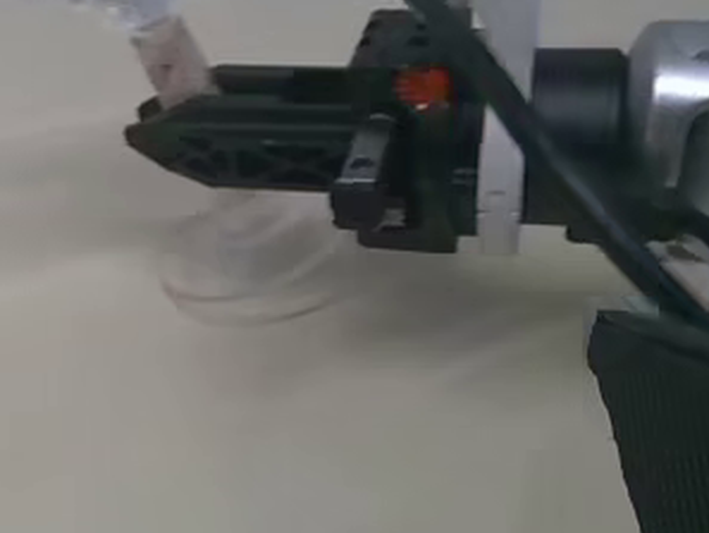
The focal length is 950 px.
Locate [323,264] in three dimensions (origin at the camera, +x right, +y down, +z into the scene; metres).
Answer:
(-0.011, -0.001, 0.322)

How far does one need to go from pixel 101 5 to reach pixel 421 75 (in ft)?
0.280

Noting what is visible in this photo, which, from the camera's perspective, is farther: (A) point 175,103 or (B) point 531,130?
(A) point 175,103

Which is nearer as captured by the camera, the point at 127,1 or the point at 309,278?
the point at 127,1

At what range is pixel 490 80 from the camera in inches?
8.19

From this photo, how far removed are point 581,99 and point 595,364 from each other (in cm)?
15.8

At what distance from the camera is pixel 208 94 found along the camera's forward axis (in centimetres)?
27.6

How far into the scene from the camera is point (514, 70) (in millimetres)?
239

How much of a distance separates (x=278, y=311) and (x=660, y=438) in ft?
0.688

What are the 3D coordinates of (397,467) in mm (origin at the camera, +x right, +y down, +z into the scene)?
(11, 53, 254)

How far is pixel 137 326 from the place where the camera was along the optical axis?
284 millimetres

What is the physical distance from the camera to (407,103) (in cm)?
25.4

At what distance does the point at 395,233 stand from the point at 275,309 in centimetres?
5.2

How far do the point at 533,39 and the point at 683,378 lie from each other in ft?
0.522

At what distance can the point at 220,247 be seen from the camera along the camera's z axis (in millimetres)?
321

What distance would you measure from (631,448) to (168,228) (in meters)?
0.245

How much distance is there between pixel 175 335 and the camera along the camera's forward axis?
283 millimetres

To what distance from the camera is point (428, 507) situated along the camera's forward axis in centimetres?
24.4

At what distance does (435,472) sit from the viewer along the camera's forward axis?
0.834 ft

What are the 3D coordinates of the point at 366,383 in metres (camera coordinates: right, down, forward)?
(0.003, 0.034, 0.278)
